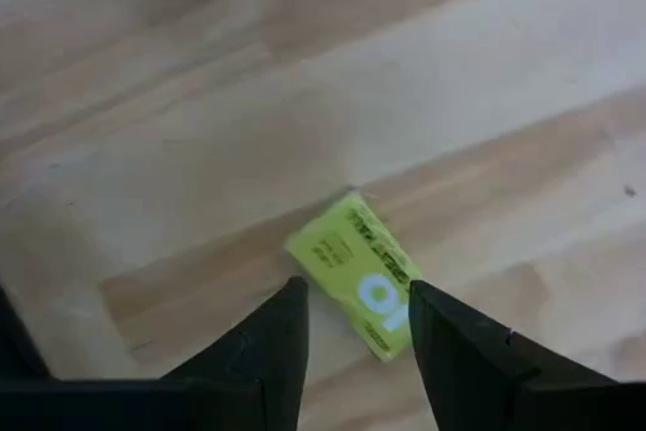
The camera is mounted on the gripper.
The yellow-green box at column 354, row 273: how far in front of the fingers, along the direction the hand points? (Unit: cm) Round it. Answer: 3 cm
